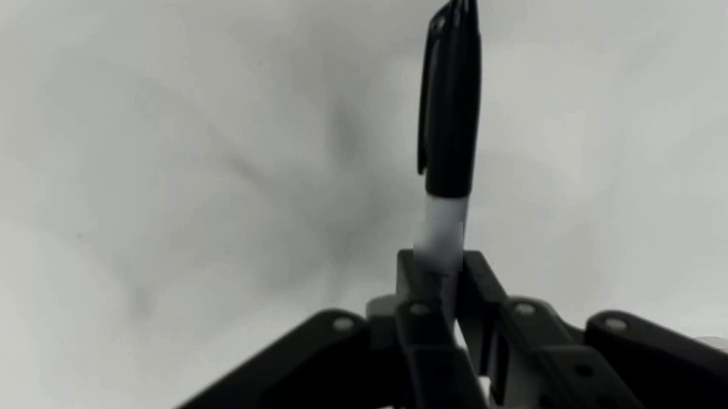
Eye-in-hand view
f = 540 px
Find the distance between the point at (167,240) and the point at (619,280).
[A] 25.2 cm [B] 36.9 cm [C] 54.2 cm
A
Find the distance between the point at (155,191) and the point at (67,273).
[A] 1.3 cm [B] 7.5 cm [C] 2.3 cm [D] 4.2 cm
B
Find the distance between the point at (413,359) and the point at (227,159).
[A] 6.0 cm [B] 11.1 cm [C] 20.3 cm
C
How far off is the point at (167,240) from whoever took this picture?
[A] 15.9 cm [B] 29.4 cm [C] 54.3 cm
B
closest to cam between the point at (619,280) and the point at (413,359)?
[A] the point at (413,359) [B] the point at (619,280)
A
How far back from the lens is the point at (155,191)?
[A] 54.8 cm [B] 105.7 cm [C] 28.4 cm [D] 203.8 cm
C
